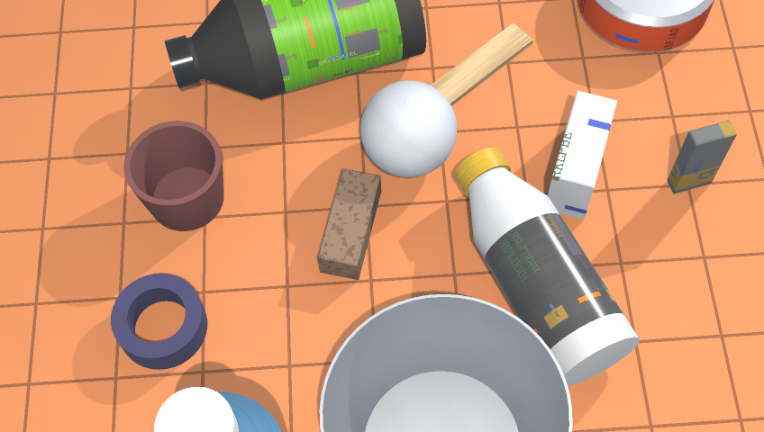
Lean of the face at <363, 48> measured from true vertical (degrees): 17
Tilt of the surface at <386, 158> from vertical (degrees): 13
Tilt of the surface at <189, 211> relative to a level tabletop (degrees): 83
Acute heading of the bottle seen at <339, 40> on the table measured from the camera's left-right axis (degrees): 18
